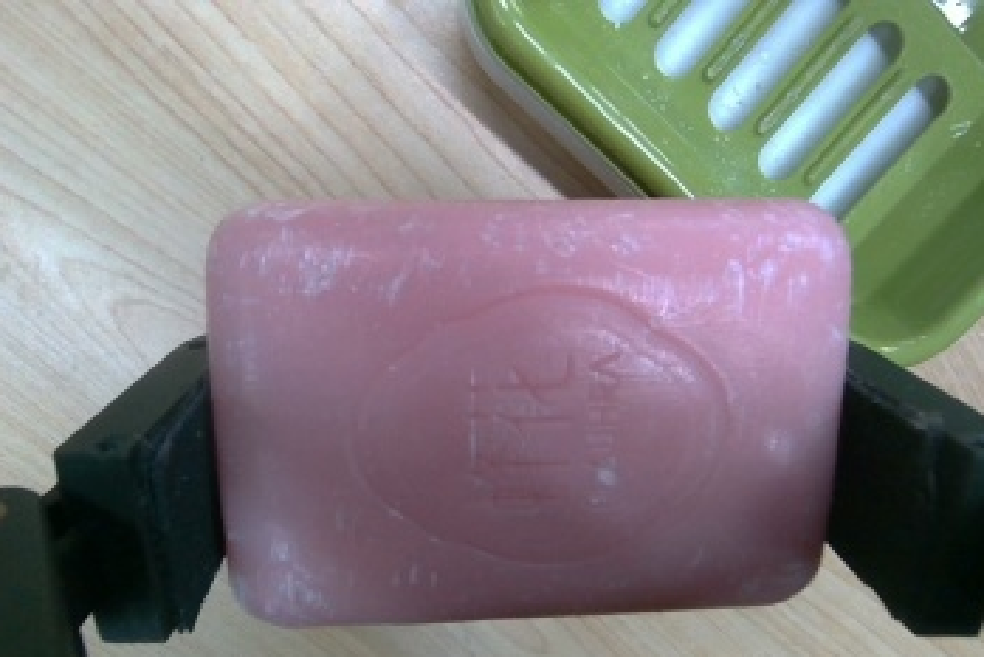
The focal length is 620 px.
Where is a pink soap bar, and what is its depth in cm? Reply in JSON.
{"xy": [528, 379], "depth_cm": 6.5}
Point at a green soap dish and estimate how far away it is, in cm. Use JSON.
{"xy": [886, 108], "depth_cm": 14.5}
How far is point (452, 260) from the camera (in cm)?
6.4
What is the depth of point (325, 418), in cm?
6.6
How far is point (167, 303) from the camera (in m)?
0.15
